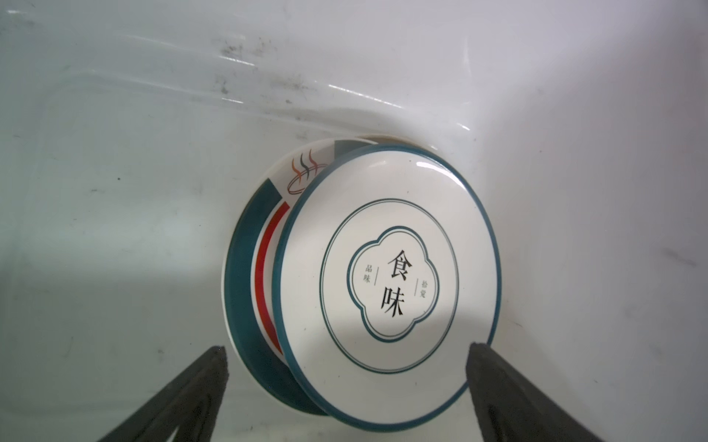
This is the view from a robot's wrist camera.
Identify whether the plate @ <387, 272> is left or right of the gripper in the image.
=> Right, no doubt.
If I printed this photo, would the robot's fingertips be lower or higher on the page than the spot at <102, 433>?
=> The robot's fingertips are higher in the photo.
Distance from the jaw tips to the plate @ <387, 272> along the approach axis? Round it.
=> I'd say 9 centimetres.
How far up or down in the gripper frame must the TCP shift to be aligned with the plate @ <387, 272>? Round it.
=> Go 3 centimetres down.
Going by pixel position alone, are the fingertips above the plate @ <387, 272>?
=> No.
